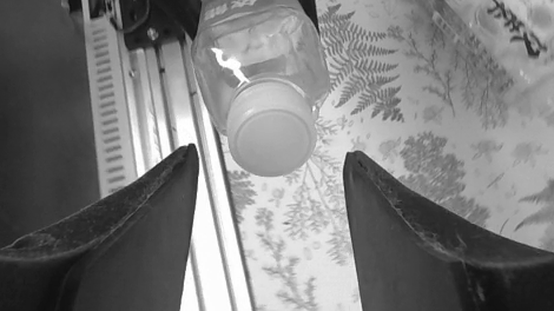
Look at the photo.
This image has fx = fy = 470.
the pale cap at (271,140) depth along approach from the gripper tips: 13 mm
